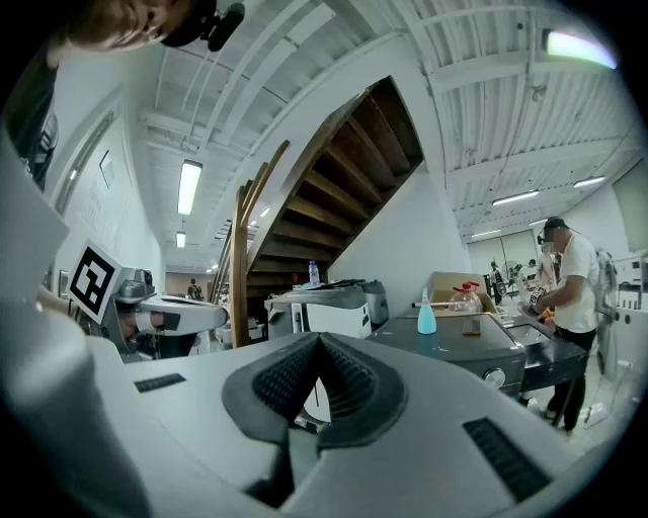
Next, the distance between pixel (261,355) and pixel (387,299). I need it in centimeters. About 201.5 centimeters, straight-line.
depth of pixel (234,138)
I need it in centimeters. 123.2 centimeters.
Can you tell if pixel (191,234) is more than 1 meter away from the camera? Yes.
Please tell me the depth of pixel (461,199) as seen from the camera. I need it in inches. Its depth is about 104.2 inches.
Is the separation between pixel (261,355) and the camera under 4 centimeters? No.
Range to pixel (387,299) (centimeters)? 182.6 centimeters, roughly.
